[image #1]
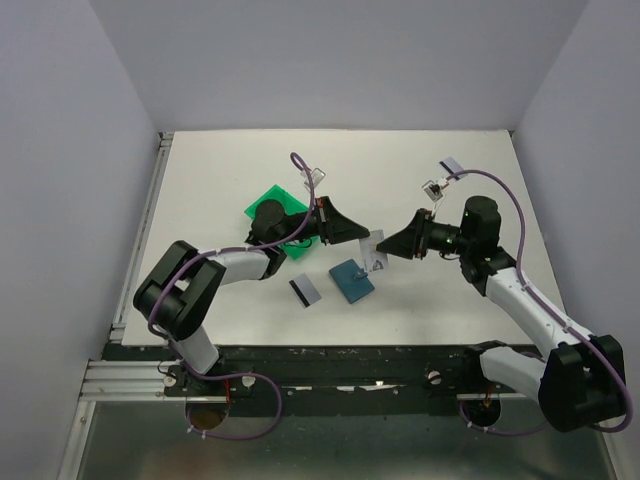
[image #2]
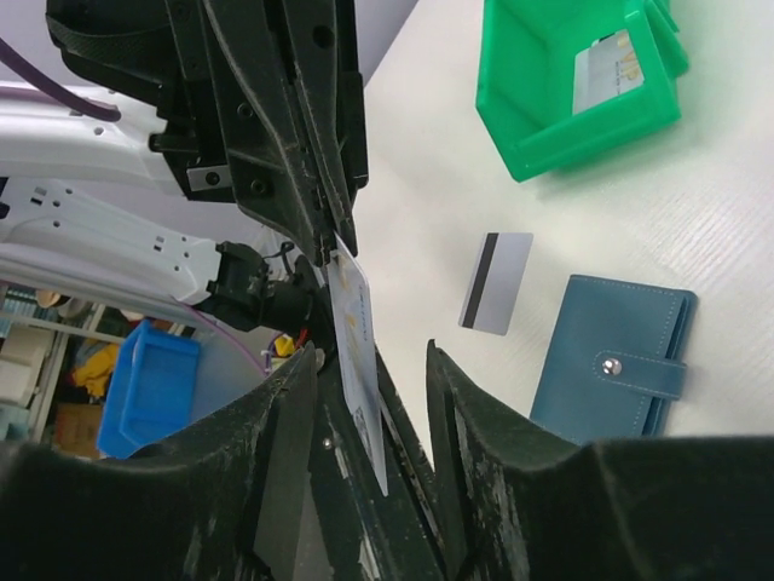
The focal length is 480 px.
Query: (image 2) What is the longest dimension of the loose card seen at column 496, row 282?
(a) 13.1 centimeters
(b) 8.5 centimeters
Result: (b)
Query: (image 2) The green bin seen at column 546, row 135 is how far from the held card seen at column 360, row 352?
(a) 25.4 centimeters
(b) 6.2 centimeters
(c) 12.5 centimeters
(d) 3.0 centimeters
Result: (a)
